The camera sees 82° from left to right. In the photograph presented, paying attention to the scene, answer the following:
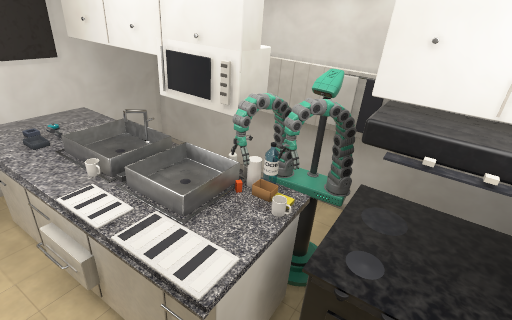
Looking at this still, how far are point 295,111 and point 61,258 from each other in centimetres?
184.8

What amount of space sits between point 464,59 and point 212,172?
1.530m

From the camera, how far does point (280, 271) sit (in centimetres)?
197.0

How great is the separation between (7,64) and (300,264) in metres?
3.291

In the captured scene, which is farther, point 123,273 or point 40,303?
point 40,303

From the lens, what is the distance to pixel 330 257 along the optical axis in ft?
4.731

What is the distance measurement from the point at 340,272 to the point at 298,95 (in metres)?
2.106

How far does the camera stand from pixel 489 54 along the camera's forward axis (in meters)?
1.165

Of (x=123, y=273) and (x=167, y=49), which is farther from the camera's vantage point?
(x=167, y=49)

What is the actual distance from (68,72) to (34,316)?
2.488 m

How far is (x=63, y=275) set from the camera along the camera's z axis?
2.312 metres

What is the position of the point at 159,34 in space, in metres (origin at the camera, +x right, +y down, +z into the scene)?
(-0.688, -0.895, 2.109)

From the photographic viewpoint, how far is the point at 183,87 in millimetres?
2134

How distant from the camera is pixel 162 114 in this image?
15.022ft

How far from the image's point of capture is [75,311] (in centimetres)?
205.7

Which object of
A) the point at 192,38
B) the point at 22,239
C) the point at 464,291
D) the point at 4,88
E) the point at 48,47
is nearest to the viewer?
the point at 464,291

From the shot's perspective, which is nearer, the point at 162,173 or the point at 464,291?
the point at 464,291

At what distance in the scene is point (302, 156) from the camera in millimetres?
3443

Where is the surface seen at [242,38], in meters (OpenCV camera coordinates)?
(-0.080, -0.722, 1.757)

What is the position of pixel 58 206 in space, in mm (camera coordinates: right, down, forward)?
(-1125, 265, 1686)

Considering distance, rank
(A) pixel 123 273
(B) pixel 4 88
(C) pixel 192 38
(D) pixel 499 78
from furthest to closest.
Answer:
(B) pixel 4 88 → (C) pixel 192 38 → (A) pixel 123 273 → (D) pixel 499 78

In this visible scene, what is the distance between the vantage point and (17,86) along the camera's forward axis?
2.951 metres

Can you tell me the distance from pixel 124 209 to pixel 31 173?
800 millimetres
